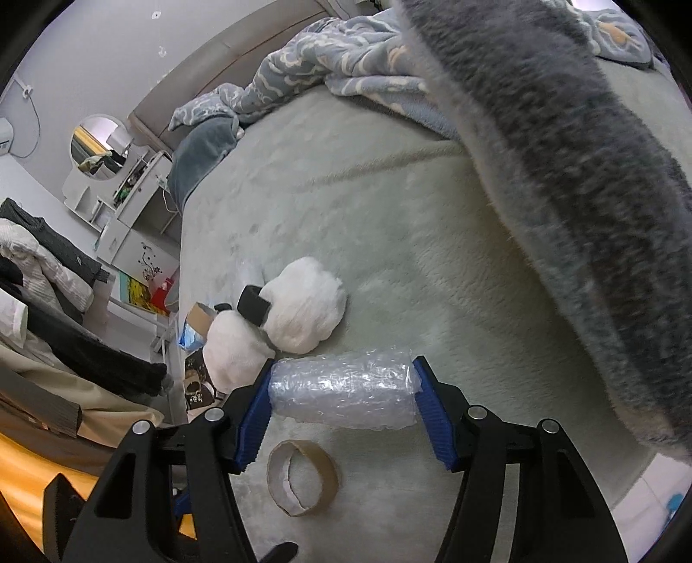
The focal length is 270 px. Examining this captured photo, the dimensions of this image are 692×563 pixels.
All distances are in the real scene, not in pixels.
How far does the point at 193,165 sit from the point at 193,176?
0.050 meters

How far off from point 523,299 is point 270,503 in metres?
0.223

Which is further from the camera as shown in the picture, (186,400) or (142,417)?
(142,417)

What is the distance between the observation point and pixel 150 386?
1.933ft

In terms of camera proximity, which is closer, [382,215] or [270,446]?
[270,446]

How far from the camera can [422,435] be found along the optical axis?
12.7cm

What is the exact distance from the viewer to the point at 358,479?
0.131 metres

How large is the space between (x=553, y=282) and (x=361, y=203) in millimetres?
208

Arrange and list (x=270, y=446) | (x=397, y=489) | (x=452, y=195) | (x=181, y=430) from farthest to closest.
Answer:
(x=452, y=195) → (x=270, y=446) → (x=397, y=489) → (x=181, y=430)

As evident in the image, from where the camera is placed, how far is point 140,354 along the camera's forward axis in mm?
1131

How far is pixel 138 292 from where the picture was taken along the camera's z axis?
4.314 ft

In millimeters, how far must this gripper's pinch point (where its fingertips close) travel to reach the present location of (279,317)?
73

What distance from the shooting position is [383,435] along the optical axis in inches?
5.46

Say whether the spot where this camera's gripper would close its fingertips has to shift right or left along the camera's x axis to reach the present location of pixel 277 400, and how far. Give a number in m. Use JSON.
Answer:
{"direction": "left", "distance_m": 0.028}

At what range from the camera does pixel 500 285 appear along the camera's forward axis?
0.143 m

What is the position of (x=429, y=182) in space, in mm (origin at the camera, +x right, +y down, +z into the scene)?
(75, -98, 215)

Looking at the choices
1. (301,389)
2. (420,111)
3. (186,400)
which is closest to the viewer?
(301,389)

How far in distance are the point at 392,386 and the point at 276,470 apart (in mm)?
126

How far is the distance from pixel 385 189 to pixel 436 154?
64mm

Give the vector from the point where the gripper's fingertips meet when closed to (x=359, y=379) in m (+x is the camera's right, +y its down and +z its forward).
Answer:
(0.004, -0.004, -0.034)

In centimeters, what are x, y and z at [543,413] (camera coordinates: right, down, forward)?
(10.1, 6.2, 9.7)

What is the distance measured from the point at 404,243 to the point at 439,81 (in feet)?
0.441

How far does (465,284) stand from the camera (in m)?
0.157

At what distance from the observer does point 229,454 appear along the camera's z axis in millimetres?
58

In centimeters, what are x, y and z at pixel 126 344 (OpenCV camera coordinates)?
(-119.7, 29.1, 106.7)

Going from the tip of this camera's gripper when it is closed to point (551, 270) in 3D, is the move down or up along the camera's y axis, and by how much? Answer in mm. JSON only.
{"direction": "up", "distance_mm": 43}

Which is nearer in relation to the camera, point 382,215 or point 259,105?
point 382,215
